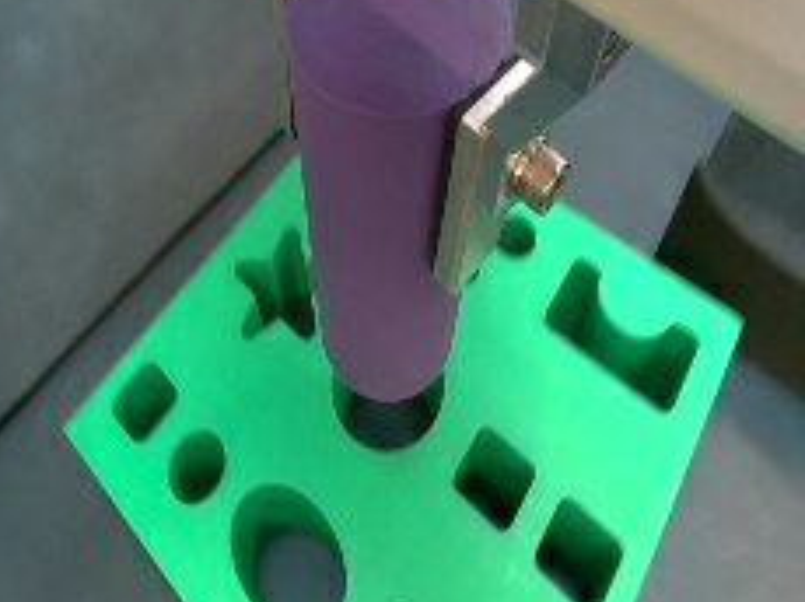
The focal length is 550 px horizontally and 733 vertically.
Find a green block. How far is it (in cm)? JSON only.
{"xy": [512, 547], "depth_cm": 21.8}
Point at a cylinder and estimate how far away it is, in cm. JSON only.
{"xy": [390, 33], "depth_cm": 11.6}
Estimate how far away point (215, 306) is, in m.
0.28
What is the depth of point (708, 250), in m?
0.28
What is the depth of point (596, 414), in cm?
23.9
